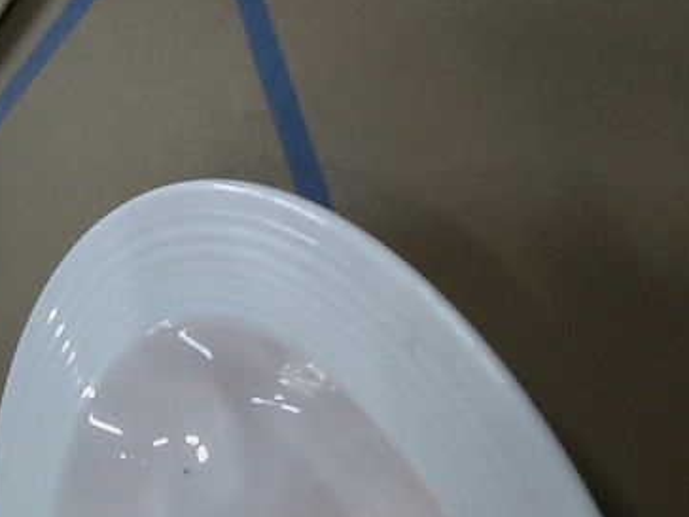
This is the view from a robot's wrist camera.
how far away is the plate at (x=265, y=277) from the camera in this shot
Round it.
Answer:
Roughly 7 inches
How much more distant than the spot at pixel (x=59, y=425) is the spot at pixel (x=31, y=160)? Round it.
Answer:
Roughly 3 inches
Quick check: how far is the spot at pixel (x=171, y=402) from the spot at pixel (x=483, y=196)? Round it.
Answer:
Roughly 4 inches
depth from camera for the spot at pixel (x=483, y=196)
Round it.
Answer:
Roughly 7 inches
